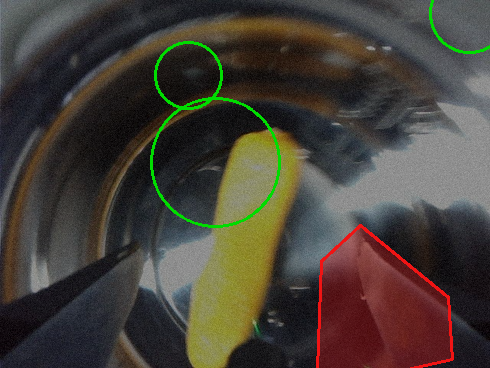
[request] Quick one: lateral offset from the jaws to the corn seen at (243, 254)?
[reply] left by 3mm
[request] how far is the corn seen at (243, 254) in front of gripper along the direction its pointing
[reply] approx. 33mm
